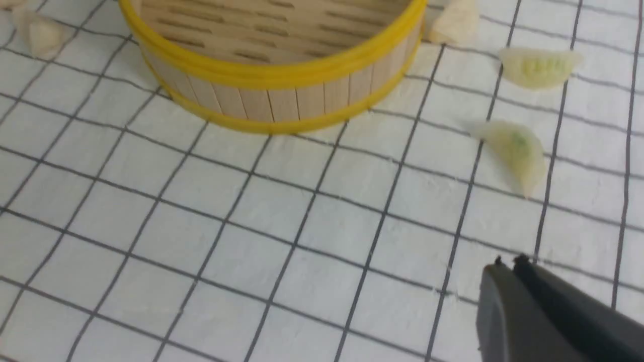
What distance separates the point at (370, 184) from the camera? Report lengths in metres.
0.310 metres
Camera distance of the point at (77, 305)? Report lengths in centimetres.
27.7 centimetres
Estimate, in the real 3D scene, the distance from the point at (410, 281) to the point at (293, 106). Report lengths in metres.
0.136 metres
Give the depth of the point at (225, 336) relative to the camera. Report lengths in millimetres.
266 millimetres
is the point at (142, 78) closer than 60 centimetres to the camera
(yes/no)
Yes
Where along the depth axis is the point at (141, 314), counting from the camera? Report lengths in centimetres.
27.3 centimetres
